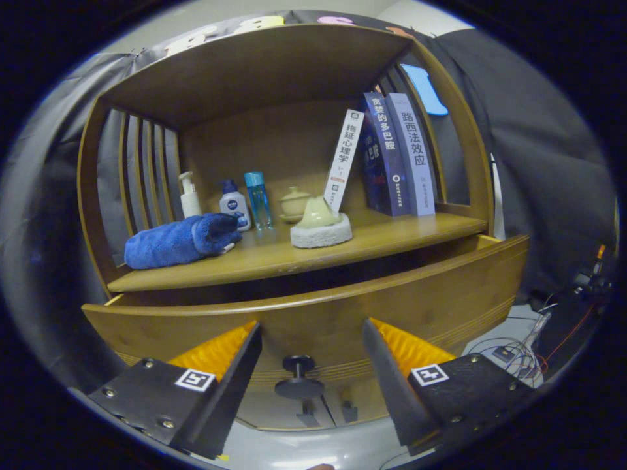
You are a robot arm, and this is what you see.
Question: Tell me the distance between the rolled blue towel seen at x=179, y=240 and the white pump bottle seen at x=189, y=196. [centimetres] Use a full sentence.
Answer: Going straight from the rolled blue towel seen at x=179, y=240 to the white pump bottle seen at x=189, y=196 covers 23.7 centimetres.

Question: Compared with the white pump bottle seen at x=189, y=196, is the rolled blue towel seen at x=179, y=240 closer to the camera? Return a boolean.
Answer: true

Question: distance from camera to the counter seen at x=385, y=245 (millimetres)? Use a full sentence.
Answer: The estimated depth of the counter seen at x=385, y=245 from the camera is 204 millimetres.

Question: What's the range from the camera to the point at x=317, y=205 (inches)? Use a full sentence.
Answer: Looking through the camera, the point at x=317, y=205 is about 9.9 inches away.

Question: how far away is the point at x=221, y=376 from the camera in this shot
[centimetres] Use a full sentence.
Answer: The range from the camera to the point at x=221, y=376 is 7.0 centimetres.

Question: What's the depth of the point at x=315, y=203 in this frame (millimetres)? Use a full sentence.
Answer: The point at x=315, y=203 appears at a camera distance of 254 millimetres.

